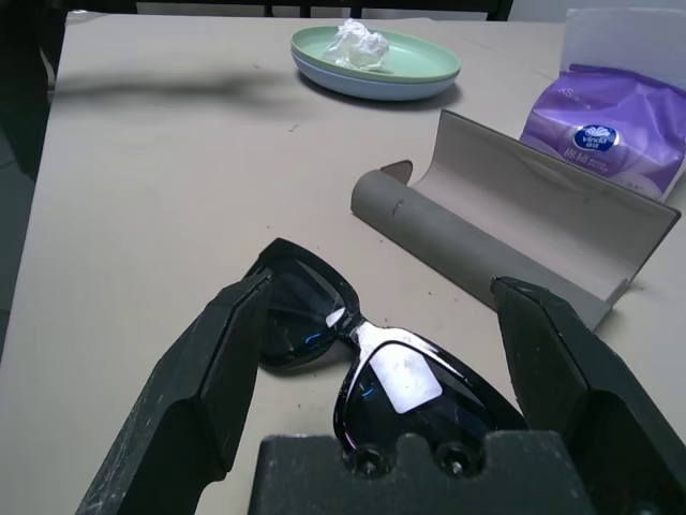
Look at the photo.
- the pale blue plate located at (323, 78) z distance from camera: 41.3 centimeters
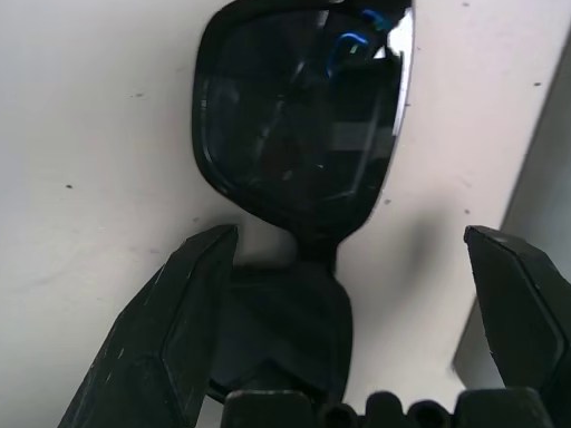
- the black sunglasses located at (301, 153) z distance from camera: 11.3 centimeters
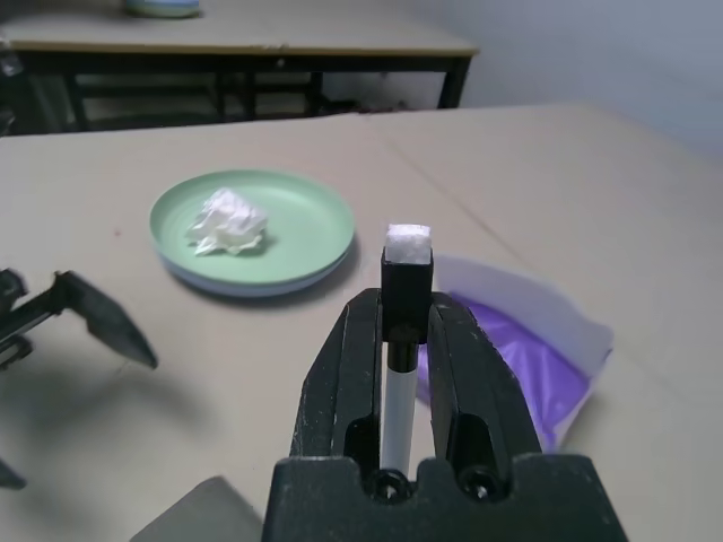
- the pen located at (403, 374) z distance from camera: 12.8 centimeters
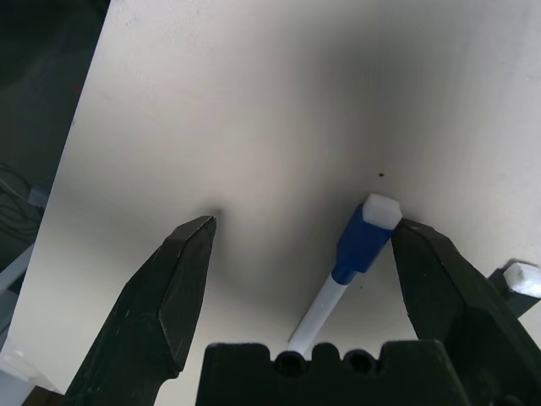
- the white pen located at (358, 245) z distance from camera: 11.7 centimeters
